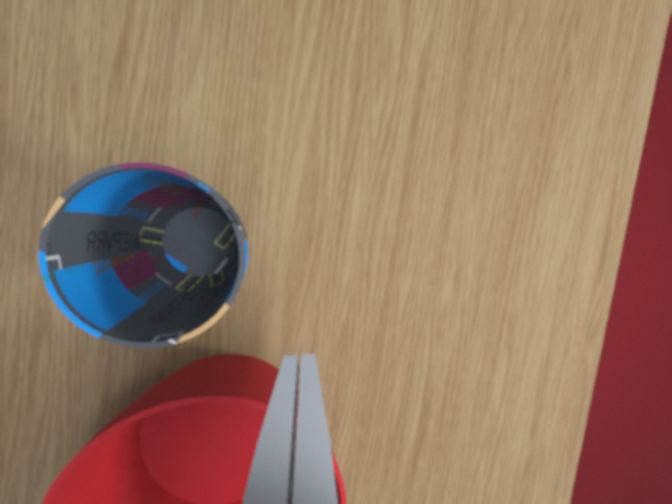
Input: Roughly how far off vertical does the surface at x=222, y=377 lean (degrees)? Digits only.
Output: 8
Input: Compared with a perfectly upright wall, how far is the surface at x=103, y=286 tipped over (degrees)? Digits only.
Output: 3
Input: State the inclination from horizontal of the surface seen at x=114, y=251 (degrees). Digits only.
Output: 84
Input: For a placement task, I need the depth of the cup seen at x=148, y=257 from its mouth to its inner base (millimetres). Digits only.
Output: 124
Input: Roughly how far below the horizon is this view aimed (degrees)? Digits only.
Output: 77
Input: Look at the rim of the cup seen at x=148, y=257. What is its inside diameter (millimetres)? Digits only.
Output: 90
